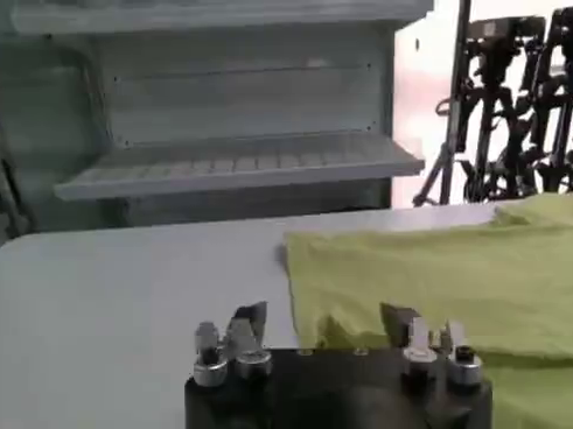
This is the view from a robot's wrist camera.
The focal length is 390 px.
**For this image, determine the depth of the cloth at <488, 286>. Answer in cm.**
34.6 cm

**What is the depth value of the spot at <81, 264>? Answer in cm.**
44.0 cm

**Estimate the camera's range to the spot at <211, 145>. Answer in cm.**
120.7 cm

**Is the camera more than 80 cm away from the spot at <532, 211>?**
no

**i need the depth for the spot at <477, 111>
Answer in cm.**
117.7 cm

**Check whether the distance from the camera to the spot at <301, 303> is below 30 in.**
yes

